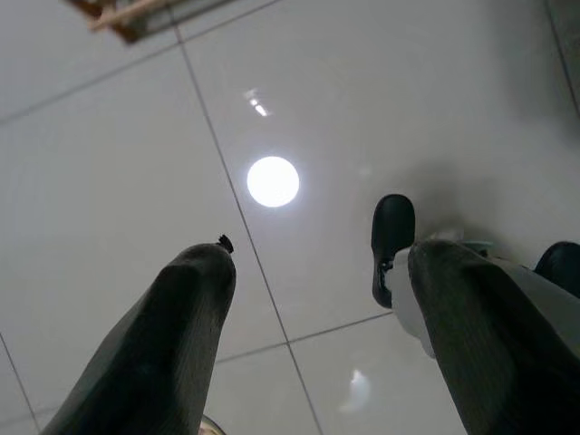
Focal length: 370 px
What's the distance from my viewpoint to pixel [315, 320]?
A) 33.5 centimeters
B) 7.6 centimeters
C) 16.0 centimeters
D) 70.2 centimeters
D
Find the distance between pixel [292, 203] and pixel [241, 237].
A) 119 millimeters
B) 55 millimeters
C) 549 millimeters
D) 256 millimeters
A
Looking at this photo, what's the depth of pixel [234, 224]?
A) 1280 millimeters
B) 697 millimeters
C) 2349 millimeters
B
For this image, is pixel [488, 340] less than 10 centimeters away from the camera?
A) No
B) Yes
B
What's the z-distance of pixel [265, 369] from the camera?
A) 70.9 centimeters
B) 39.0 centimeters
A
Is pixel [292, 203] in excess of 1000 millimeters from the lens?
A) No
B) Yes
A
